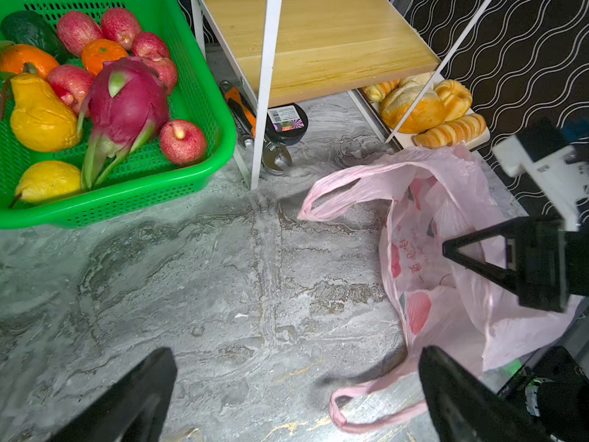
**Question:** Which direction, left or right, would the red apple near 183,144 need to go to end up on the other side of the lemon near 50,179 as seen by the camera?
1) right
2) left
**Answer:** 2) left

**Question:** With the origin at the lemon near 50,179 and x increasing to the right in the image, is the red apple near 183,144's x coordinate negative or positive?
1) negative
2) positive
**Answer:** 2) positive

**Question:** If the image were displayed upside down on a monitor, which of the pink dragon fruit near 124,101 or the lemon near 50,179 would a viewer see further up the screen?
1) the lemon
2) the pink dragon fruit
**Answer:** 1) the lemon

